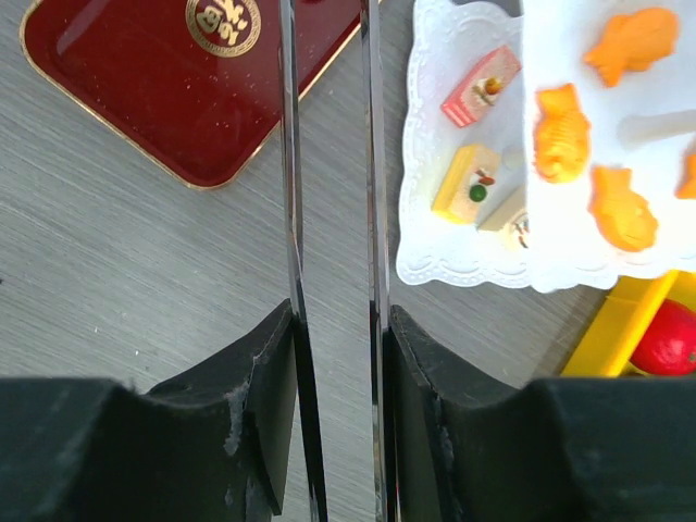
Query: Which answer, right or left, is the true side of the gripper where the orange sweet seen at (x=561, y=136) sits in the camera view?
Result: right
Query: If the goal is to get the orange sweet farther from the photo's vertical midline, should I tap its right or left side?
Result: left
